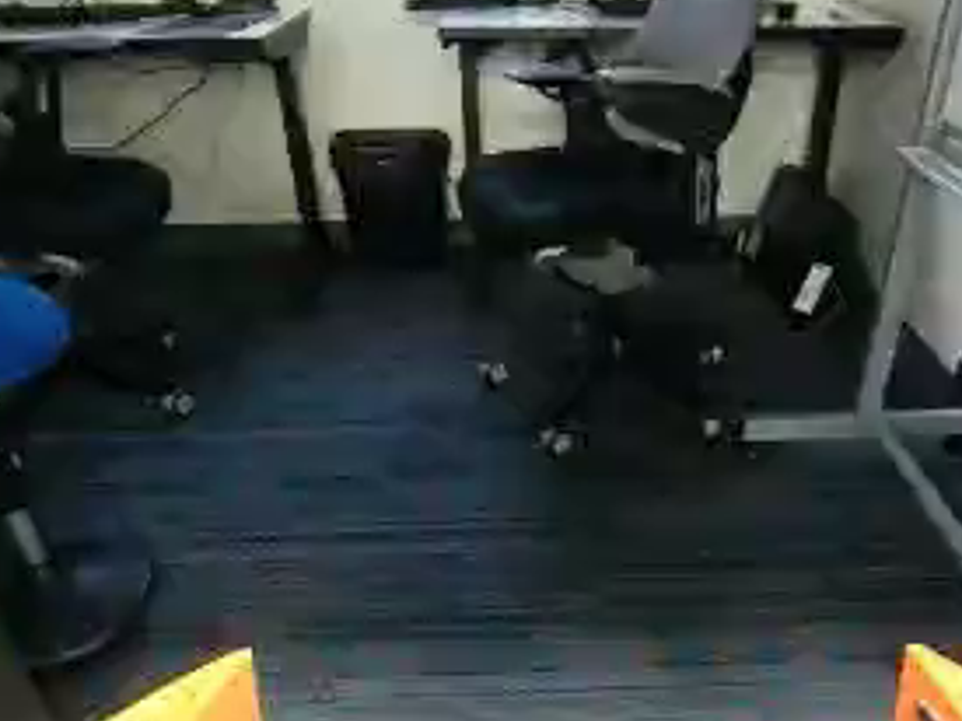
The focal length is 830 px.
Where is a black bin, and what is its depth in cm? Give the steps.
Location: (386, 169)
Opposite edges: (390, 131), (390, 264)
Apparent size = 264 − 131 = 133 px
Real size ≈ 40.8 cm
Depth = focal length × real size / apparent size = 830 × 40.8 / 133 = 254.6 cm
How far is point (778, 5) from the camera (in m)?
2.469
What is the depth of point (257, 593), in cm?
150.1
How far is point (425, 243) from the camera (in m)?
2.764
